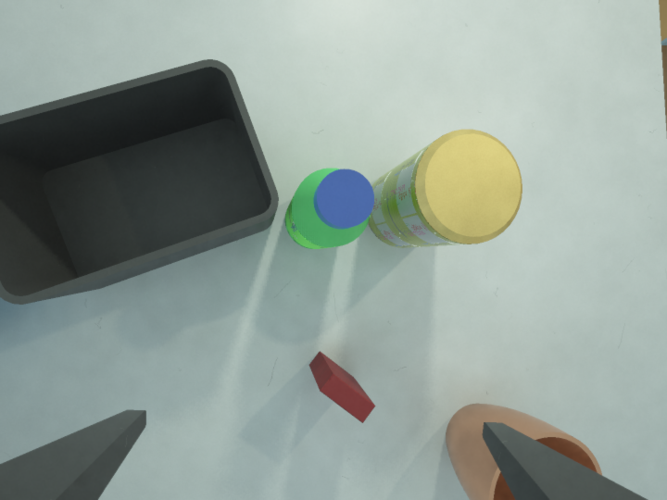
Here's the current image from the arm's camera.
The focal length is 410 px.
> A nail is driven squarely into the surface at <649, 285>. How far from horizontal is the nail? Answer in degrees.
90 deg.
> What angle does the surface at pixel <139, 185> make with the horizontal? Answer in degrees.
0 deg.
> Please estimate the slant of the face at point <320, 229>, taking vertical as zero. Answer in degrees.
22 deg.
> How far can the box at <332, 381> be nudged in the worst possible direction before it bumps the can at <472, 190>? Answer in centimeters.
10 centimetres.
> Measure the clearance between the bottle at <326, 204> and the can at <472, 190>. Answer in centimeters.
2 centimetres.
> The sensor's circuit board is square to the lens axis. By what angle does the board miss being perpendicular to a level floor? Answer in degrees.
80 deg.
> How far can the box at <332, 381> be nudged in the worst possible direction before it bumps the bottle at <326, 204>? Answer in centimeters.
8 centimetres.
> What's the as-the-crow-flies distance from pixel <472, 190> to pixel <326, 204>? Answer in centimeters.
9 centimetres.
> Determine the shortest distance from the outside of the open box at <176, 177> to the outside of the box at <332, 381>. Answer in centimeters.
11 centimetres.
